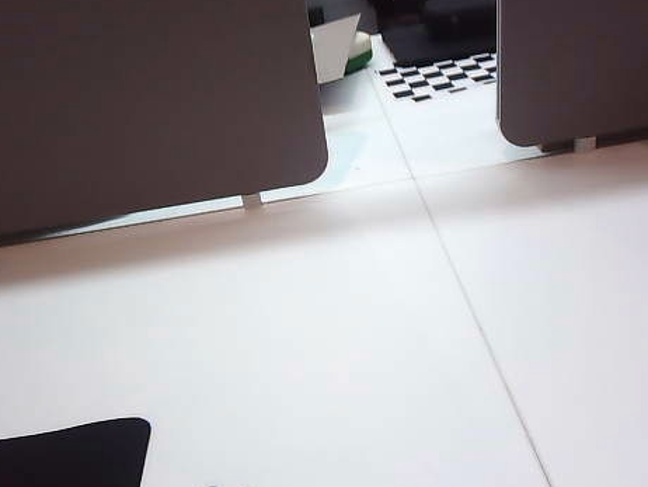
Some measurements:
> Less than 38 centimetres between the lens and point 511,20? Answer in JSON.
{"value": false}
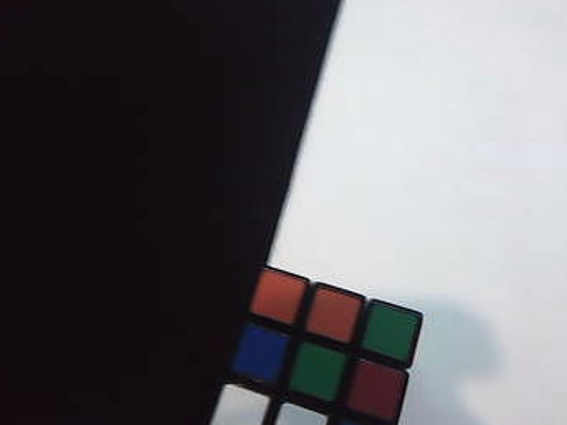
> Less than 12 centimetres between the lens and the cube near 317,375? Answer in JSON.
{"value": false}
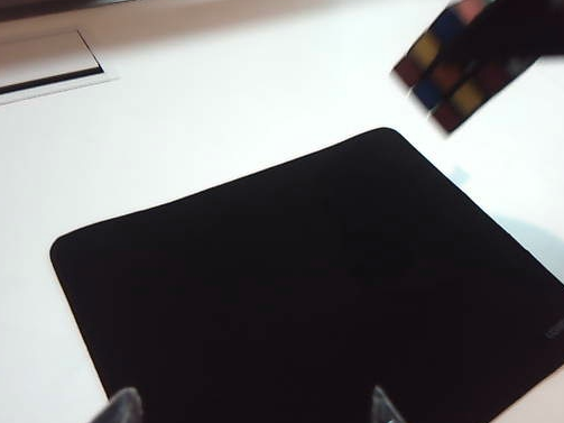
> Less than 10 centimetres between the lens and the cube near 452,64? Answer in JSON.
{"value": false}
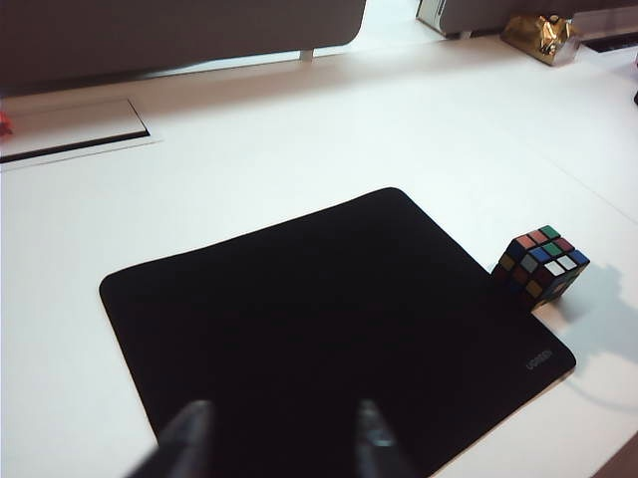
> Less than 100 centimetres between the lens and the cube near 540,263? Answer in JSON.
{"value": true}
